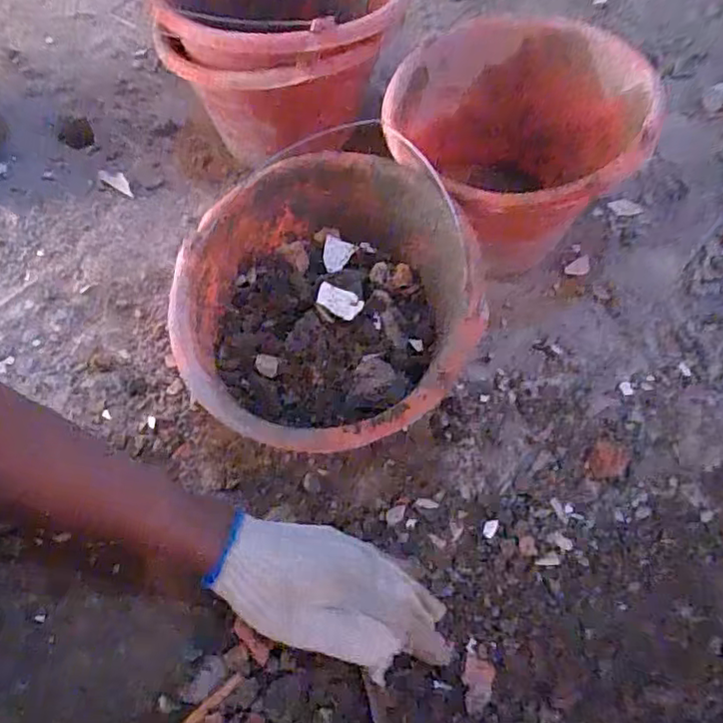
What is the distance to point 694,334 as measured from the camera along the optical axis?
639mm

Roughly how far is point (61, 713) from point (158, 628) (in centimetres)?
9.5

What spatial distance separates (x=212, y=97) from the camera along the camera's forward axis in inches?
23.42

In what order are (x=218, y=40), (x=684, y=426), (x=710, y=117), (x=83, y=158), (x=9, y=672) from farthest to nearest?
(x=710, y=117), (x=83, y=158), (x=684, y=426), (x=218, y=40), (x=9, y=672)

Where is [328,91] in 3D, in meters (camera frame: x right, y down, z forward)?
(-0.037, -0.257, 0.572)

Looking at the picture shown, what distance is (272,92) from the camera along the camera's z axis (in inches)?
22.07

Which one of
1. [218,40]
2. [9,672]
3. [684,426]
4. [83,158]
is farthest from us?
[83,158]

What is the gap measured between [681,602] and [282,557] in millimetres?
332

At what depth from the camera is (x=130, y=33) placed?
779 millimetres

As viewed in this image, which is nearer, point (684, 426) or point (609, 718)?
point (609, 718)

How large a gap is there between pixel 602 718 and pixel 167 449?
0.413m

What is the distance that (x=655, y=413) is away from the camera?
59.0 cm

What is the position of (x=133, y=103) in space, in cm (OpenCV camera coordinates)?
(-29.8, -33.1, 73.9)

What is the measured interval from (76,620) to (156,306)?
1.017ft

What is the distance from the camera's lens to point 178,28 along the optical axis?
20.21 inches

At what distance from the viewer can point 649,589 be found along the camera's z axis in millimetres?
525

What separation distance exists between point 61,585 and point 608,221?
0.657 meters

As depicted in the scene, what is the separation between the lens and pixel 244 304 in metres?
0.501

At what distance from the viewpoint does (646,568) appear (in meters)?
0.532

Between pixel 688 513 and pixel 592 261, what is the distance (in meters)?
0.264

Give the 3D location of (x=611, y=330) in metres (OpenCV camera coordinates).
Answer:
(0.239, -0.031, 0.630)

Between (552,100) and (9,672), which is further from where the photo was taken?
(552,100)

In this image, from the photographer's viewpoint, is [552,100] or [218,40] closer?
[218,40]
